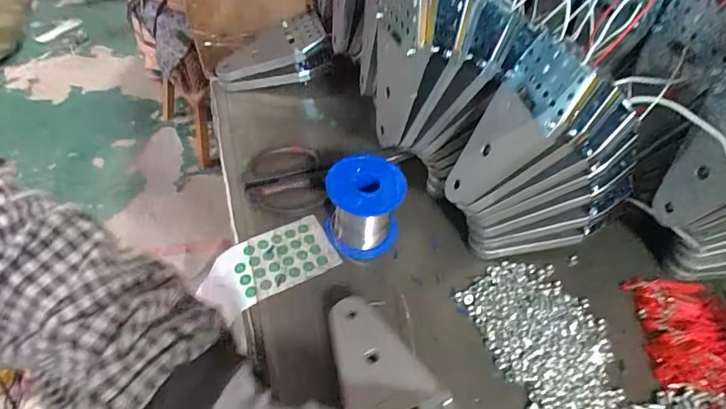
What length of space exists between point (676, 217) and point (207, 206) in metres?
1.405

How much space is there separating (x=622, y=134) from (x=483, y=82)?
102 millimetres

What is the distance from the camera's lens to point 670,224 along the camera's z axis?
1.106ft

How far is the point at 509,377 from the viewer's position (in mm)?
331

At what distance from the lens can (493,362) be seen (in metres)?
0.339

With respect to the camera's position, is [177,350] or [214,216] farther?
[214,216]

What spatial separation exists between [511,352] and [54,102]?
2326 millimetres

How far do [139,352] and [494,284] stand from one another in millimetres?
269

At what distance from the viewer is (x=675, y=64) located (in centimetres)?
32.8

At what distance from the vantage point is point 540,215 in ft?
1.199

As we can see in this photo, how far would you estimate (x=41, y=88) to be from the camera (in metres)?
2.033

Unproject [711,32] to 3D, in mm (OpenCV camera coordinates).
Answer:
(240, -118, 306)

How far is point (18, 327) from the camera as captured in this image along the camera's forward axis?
245 mm

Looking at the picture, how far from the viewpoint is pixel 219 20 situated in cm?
52.2

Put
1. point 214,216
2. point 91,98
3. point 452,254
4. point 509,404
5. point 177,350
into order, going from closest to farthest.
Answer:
1. point 177,350
2. point 509,404
3. point 452,254
4. point 214,216
5. point 91,98

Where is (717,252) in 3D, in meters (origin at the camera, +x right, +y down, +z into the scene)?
(0.296, 0.040, 0.372)

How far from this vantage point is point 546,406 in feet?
1.037

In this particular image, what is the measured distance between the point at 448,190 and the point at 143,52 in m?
2.089

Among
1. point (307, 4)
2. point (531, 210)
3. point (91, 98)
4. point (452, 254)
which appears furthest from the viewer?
point (91, 98)

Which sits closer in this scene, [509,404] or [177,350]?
[177,350]

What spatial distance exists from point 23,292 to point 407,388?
0.232m

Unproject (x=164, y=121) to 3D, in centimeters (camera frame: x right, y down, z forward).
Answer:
(-78.1, -32.7, 174.6)

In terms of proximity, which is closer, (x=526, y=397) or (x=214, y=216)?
(x=526, y=397)
